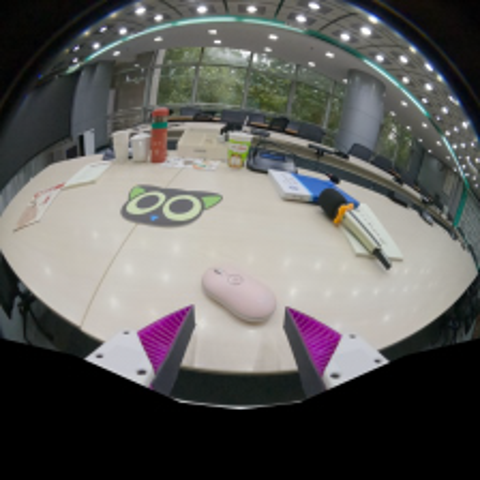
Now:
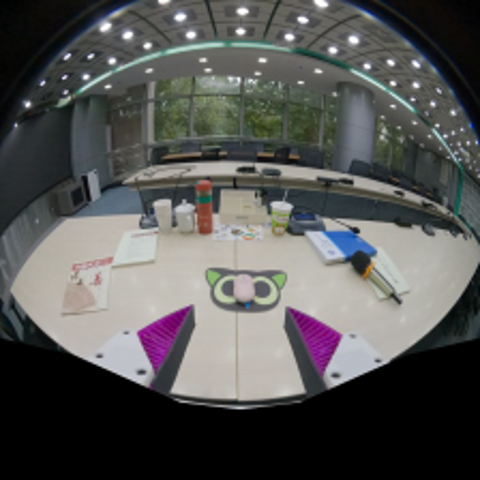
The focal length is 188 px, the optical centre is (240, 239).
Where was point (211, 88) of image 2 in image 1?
[219, 60]
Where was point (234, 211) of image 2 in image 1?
[193, 143]
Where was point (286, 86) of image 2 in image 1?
[296, 67]
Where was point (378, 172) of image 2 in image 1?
[380, 163]
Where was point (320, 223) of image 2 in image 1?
[291, 167]
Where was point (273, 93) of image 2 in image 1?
[283, 71]
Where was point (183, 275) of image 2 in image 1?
[111, 191]
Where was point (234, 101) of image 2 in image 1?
[243, 76]
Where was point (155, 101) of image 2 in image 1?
[162, 68]
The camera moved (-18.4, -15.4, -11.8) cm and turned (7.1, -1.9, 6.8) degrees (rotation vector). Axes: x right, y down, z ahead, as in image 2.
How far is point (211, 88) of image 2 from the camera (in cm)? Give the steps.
In image 1: (219, 60)
Lens distortion: too large to triangulate
Depth by eye ≈ 375.8 cm
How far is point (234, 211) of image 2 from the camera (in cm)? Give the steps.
In image 1: (193, 143)
Lens distortion: too large to triangulate
Depth by eye ≈ 87.6 cm
